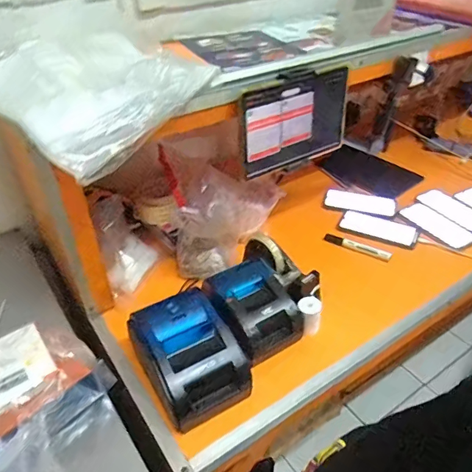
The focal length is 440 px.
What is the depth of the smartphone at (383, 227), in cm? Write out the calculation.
Opposite edges: (341, 219), (417, 240)
Real size parallel to the image plane ≈ 18.0 cm
Size in pixels = √((417 - 341)² + (240 - 219)²) = 79 px
Depth = focal length × real size / size in pixels = 440 × 18.0 / 79 = 100.3 cm
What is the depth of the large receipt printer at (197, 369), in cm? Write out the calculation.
Opposite edges: (161, 300), (221, 412)
Real size parallel to the image plane ≈ 19.2 cm
Size in pixels = √((221 - 161)² + (412 - 300)²) = 127 px
Depth = focal length × real size / size in pixels = 440 × 19.2 / 127 = 66.5 cm
